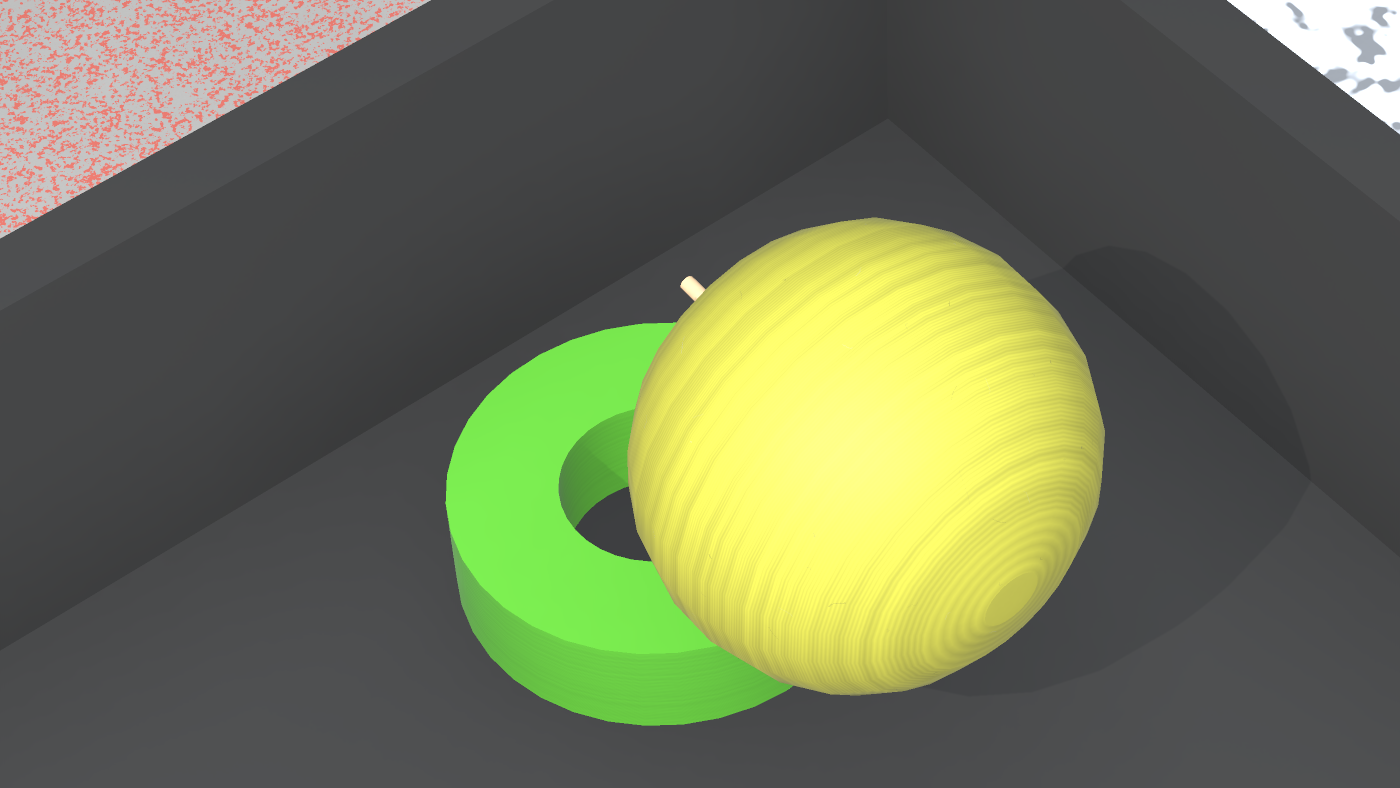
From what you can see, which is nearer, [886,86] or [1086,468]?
[1086,468]

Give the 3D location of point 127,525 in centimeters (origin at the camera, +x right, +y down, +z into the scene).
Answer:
(-9.3, 2.1, 62.8)

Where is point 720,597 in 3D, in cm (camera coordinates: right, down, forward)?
(0.3, 2.9, 55.6)

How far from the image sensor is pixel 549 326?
2.189 ft

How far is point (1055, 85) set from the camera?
0.641 metres

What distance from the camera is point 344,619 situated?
62.8 cm

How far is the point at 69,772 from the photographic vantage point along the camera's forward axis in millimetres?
611

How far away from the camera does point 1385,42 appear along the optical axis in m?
0.707

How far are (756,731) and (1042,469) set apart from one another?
0.083 metres

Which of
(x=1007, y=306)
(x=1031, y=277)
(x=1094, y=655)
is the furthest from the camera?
(x=1031, y=277)

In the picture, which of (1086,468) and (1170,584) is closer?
(1086,468)

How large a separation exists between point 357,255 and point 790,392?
0.107m

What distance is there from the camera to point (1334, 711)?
1.994 feet

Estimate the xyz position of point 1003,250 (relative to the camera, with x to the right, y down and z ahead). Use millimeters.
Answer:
(53, -25, 674)

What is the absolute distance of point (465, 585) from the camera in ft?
2.023

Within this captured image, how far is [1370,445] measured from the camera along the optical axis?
61.7 cm

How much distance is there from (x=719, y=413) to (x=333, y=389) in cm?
11.2

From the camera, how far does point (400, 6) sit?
5.388 feet

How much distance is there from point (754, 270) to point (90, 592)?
0.456 ft

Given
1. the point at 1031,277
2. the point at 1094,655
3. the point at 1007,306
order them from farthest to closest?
1. the point at 1031,277
2. the point at 1094,655
3. the point at 1007,306

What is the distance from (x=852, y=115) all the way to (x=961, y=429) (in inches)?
6.14
